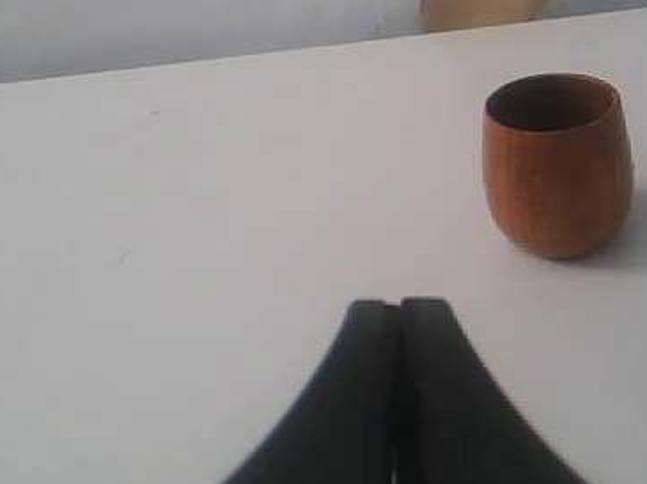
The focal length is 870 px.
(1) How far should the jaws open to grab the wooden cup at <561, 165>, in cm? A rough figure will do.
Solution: 7 cm
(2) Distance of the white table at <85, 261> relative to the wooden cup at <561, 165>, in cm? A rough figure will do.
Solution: 28 cm
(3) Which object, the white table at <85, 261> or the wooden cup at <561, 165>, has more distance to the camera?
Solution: the white table
